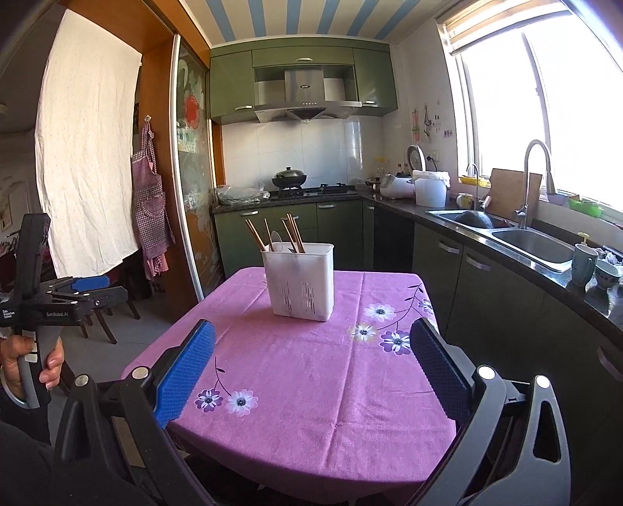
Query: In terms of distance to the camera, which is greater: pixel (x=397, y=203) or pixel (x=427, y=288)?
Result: pixel (x=397, y=203)
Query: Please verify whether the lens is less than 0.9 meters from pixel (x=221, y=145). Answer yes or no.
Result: no
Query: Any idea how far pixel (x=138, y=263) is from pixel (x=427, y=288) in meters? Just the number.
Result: 2.51
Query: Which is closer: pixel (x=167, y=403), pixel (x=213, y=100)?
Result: pixel (x=167, y=403)
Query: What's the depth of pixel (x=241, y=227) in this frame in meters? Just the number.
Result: 1.97
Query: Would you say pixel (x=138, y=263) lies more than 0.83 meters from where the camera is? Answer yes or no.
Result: yes
